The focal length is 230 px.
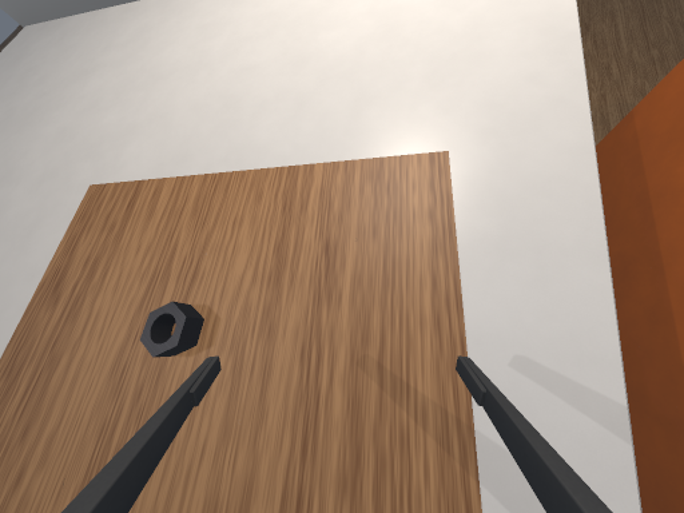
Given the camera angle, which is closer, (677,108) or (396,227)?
(396,227)

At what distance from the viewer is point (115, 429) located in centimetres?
16.1

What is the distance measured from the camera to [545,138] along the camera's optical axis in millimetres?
167

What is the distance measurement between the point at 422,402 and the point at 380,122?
21.3 centimetres

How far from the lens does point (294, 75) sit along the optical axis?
0.835 feet

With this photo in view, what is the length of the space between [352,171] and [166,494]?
0.246 metres

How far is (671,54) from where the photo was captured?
0.840 metres

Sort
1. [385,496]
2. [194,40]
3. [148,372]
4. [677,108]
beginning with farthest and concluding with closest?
[677,108], [194,40], [148,372], [385,496]

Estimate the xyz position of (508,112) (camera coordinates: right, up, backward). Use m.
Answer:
(0.128, 0.111, -0.181)

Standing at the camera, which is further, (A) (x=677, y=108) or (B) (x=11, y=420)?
(A) (x=677, y=108)

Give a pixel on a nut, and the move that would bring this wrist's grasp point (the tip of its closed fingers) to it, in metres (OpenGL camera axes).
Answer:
[164, 326], offset (-0.129, -0.007, -0.073)

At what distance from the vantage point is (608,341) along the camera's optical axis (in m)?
0.121

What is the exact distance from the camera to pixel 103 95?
334 millimetres

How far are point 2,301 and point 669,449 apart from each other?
0.791 meters

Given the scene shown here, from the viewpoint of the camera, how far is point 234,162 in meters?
0.228

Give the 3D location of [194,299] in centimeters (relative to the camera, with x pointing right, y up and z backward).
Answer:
(-11.5, -3.4, -18.3)

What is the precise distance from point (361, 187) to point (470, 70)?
0.146 m

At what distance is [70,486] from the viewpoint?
0.154 metres
